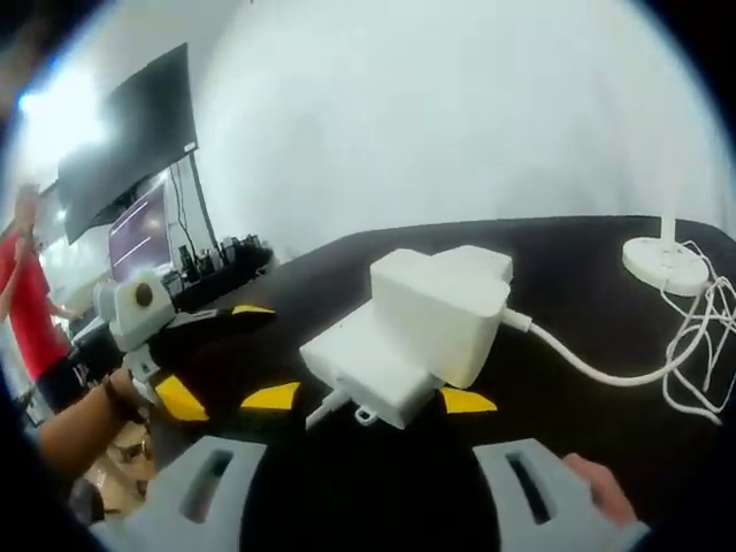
From the lens, the spot at column 514, row 101 is about 35.0 centimeters away.
Between the spot at column 377, row 148 and the big white plug at pixel column 443, row 311, the nearer to the camera turns out to be the big white plug at pixel column 443, row 311.
The range from the camera to the spot at column 372, row 406 is 12.4 centimeters.
